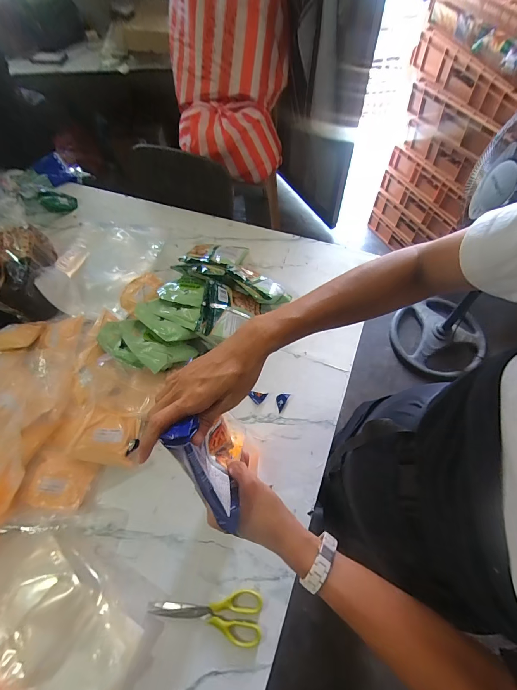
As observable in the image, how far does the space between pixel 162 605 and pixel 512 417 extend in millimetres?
583

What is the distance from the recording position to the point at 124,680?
1.501ft

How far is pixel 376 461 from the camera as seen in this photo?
36.6 centimetres

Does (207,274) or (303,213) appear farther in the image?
(303,213)

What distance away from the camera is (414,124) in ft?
4.188

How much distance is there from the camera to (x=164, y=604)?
506 mm

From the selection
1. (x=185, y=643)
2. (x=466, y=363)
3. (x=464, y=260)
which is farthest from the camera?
(x=466, y=363)

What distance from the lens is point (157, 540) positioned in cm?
55.0

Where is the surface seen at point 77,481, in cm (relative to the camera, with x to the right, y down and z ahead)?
(-33.6, 25.2, 57.2)

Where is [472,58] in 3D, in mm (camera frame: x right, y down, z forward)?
(693, -926, 999)

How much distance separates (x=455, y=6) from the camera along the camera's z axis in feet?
3.407

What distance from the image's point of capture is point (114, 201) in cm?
99.8

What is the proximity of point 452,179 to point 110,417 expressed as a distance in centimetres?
153.6

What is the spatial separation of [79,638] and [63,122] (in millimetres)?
1822

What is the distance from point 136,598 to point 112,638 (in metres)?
0.055

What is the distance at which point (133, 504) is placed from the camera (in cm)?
57.3

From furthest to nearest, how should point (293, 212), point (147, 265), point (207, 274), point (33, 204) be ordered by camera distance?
point (293, 212) → point (33, 204) → point (147, 265) → point (207, 274)

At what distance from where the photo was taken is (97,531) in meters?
0.552

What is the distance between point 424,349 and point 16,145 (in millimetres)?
1767

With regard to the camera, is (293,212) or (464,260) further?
(293,212)

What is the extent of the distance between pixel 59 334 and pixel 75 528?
0.403 meters

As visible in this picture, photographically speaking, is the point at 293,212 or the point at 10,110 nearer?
the point at 10,110

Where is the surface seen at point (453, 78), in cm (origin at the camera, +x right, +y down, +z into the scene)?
(67.9, -92.7, 107.3)
